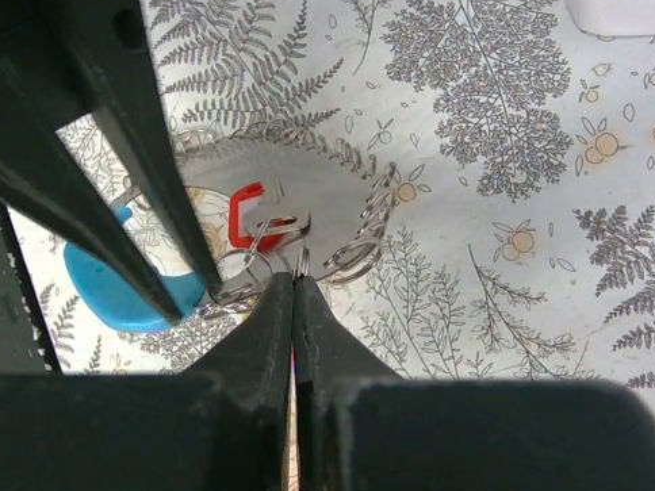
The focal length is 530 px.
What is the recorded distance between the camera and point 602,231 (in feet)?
0.827

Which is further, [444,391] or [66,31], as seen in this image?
[66,31]

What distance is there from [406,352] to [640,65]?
0.577 ft

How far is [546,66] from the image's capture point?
0.855ft

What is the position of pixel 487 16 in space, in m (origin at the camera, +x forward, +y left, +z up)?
(0.268, -0.081, 0.116)

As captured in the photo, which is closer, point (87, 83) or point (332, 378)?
point (332, 378)

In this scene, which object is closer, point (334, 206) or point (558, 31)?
point (334, 206)

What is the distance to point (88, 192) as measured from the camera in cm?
12.9

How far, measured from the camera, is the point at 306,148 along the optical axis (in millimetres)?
277

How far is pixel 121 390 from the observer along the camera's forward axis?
34 mm

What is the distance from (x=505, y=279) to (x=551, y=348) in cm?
3.8

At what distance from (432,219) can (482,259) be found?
0.101ft

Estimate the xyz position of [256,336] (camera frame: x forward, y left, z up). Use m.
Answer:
(0.099, 0.013, -0.017)

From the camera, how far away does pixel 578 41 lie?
0.847 ft

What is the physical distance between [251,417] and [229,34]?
294 millimetres

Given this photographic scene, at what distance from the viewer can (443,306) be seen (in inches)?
10.48

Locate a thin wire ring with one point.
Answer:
[302,264]

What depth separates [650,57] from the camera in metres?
0.251
